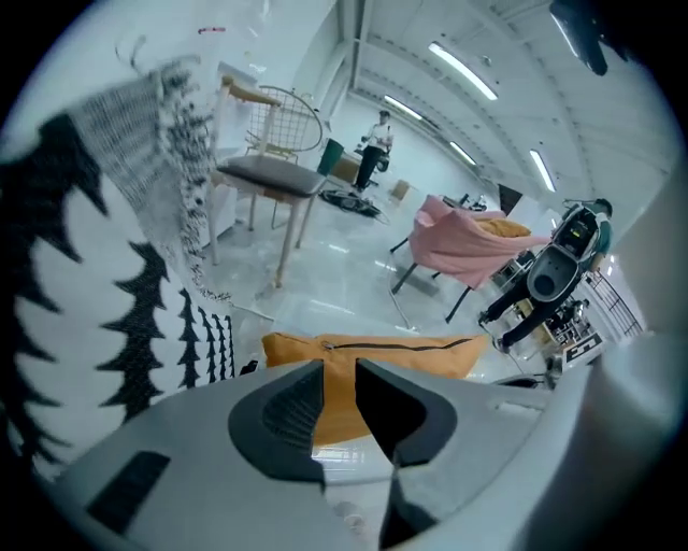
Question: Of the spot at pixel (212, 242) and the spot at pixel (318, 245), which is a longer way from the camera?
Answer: That would be the spot at pixel (318, 245).

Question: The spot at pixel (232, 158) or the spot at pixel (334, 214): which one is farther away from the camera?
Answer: I think the spot at pixel (334, 214).

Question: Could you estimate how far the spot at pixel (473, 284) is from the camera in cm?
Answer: I'd estimate 89.1 centimetres.

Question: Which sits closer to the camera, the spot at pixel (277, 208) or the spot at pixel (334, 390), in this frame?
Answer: The spot at pixel (334, 390) sits closer.

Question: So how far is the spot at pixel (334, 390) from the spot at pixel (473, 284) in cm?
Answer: About 111.7 centimetres, straight-line.

